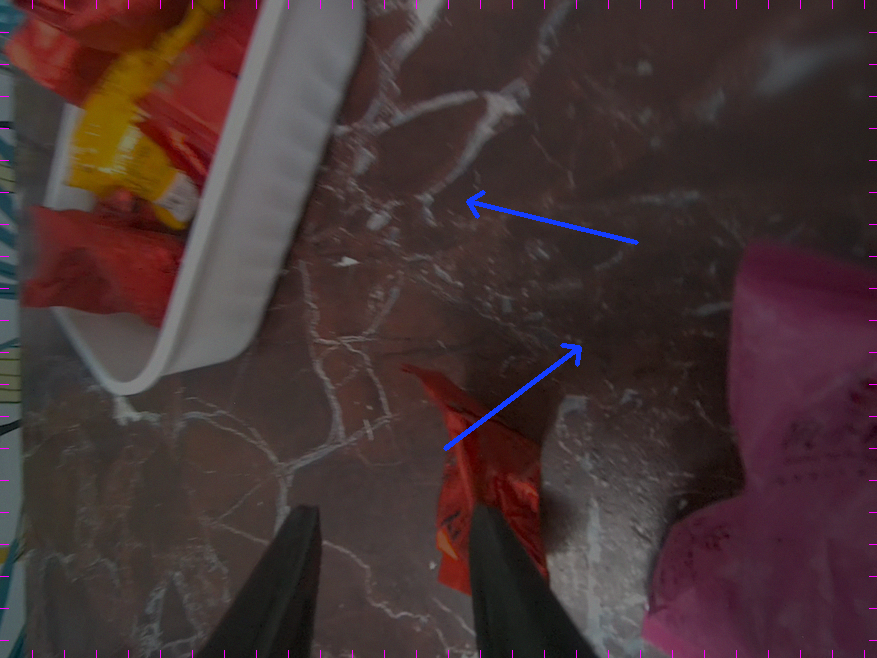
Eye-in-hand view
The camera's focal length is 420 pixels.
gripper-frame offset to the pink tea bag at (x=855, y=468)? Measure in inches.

Right 3.9 inches, up 0.6 inches and forward 0.1 inches.

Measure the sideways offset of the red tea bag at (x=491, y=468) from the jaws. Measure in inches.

Right 1.3 inches.

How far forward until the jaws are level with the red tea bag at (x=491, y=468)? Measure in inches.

Roughly 1.5 inches.

